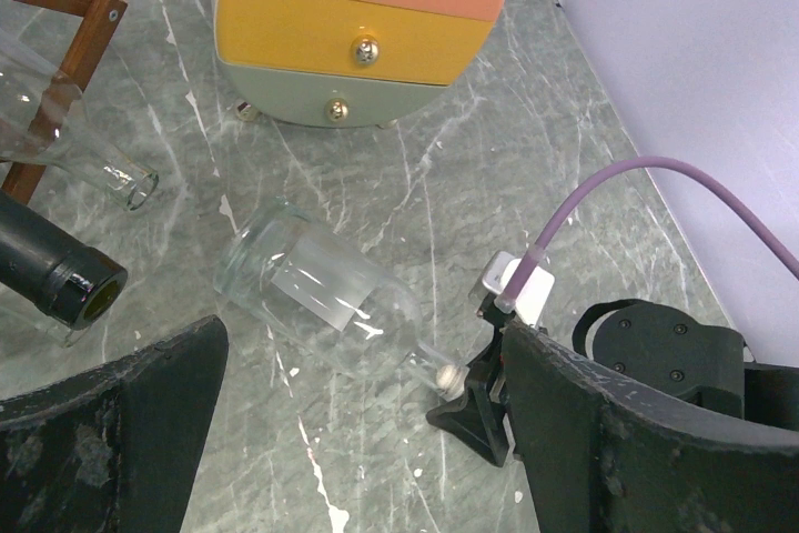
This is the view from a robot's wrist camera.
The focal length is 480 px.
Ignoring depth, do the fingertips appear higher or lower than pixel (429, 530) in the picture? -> higher
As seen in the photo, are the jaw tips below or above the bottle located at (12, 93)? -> below
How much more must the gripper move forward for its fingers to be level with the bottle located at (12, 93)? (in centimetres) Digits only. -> 15.0
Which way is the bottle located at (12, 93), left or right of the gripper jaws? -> left
